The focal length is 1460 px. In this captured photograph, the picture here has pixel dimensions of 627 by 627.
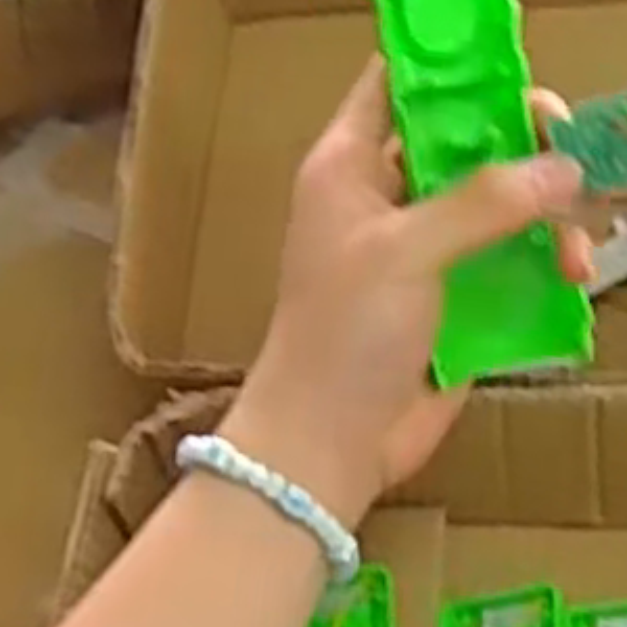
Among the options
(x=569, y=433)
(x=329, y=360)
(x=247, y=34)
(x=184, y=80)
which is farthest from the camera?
(x=247, y=34)

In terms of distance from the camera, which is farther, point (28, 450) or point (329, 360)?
point (28, 450)

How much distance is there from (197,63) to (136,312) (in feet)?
0.422

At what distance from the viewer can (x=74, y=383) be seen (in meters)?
0.641

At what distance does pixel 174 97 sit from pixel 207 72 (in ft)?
0.120

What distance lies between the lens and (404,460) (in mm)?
439

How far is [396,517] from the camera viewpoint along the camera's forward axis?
1.658 ft

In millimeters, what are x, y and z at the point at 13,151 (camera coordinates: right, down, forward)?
(-139, -76, 686)

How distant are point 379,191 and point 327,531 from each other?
103mm

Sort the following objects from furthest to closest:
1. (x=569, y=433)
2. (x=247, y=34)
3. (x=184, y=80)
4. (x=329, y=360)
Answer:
(x=247, y=34) → (x=184, y=80) → (x=569, y=433) → (x=329, y=360)

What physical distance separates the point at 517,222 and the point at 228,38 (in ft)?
0.857

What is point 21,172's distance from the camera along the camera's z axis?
2.226ft

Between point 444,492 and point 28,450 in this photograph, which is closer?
point 444,492

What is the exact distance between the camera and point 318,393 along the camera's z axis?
16.48 inches

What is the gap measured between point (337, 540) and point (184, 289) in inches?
7.76

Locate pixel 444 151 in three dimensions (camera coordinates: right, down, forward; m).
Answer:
(0.040, -0.050, 0.449)

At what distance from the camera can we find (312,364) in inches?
16.50

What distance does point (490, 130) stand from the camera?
440 mm

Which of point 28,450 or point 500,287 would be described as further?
point 28,450

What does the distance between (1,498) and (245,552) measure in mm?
206

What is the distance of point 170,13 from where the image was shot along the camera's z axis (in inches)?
22.91

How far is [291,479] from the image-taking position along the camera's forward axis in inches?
16.42

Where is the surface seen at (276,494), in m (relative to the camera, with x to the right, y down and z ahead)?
(-0.010, 0.051, 0.412)
